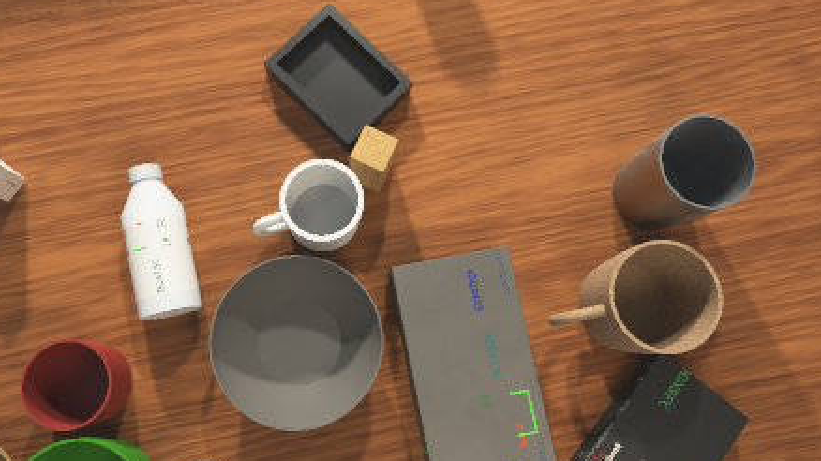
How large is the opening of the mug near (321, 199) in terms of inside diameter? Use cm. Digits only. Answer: 6.4
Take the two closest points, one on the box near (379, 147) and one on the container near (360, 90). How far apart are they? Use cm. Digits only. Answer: 0.7
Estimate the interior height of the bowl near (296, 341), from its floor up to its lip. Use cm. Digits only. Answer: 5.8
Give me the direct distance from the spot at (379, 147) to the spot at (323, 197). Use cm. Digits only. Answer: 10.1
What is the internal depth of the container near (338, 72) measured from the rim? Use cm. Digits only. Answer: 2.3
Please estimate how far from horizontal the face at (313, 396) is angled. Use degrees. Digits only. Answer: 51
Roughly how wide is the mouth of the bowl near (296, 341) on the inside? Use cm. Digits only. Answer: 14.7
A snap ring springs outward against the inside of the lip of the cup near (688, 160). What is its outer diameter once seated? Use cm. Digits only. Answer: 7.7
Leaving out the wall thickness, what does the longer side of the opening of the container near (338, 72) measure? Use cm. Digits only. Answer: 9.8
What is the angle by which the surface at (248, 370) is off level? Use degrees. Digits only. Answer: 51
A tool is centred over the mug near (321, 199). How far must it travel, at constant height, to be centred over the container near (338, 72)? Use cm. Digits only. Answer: 13.5
